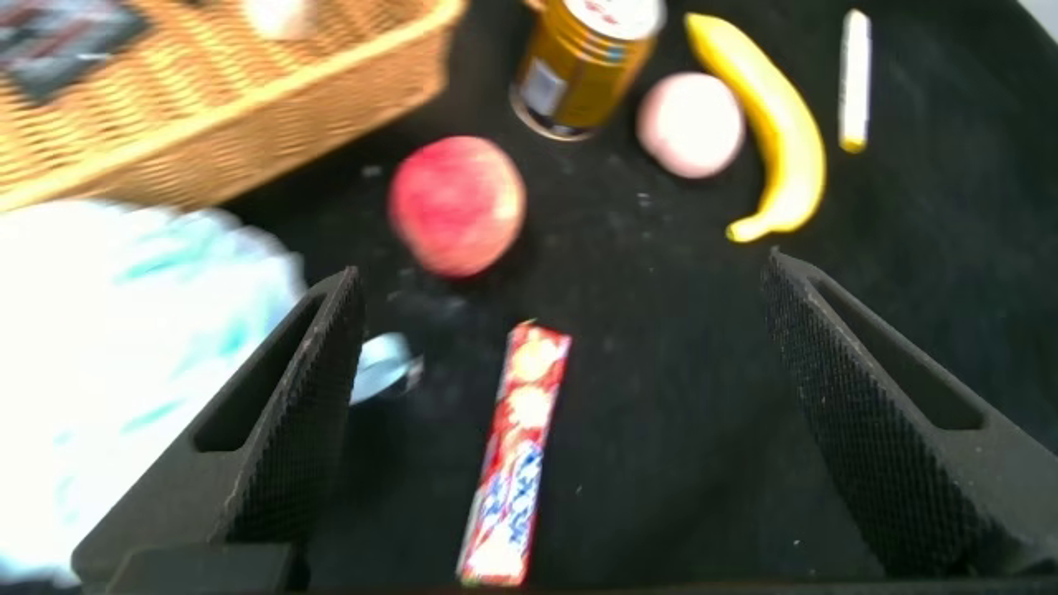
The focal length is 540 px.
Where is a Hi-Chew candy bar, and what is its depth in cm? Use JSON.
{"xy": [493, 556], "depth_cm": 25.0}
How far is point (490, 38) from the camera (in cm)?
37.1
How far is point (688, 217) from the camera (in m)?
0.367
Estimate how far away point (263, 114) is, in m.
0.249
